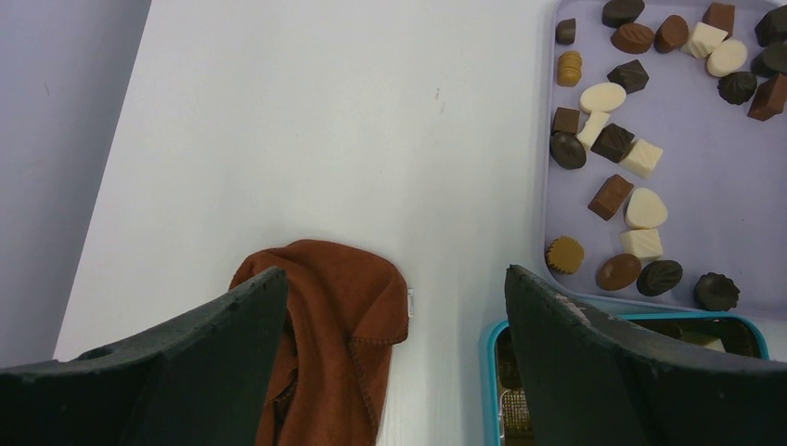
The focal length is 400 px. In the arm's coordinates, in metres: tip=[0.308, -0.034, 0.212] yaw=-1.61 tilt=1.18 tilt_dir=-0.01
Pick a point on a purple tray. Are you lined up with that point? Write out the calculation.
Purple tray: pixel (716, 180)
Where the gripper would land if it went straight down: (416, 315)
Offset right in the image ~ 0.264 m
Offset up in the image ~ 0.109 m
Image right, in the arm's axes = (cos(yaw), sin(yaw)) = (cos(-1.61), sin(-1.61)) = (-0.039, -0.999)
Image up, in the arm's axes = (-sin(yaw), cos(yaw)) = (0.999, -0.039)
Move = offset right * image right + offset up * image up = 0.264 * (-0.039, -0.999) + 0.109 * (0.999, -0.039) = (0.099, -0.268) m
Goal = tip + move = (0.308, -0.034) + (0.099, -0.268) = (0.407, -0.302) m
Distance to move = sqrt(0.099**2 + (-0.268)**2) = 0.286 m
Lined up (within 0.02 m)? 0.286 >= 0.02, so no
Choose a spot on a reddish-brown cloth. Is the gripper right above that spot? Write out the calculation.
Reddish-brown cloth: pixel (345, 324)
Where the gripper would land if it went straight down: (416, 315)
Offset right in the image ~ -0.059 m
Offset up in the image ~ -0.007 m
Image right, in the arm's axes = (cos(yaw), sin(yaw)) = (cos(-1.61), sin(-1.61)) = (-0.039, -0.999)
Image up, in the arm's axes = (-sin(yaw), cos(yaw)) = (0.999, -0.039)
Move = offset right * image right + offset up * image up = -0.059 * (-0.039, -0.999) + (-0.007) * (0.999, -0.039) = (-0.005, 0.059) m
Goal = tip + move = (0.308, -0.034) + (-0.005, 0.059) = (0.303, 0.025) m
Distance to move = sqrt((-0.005)**2 + 0.059**2) = 0.059 m
Lined up (within 0.02 m)? 0.059 >= 0.02, so no
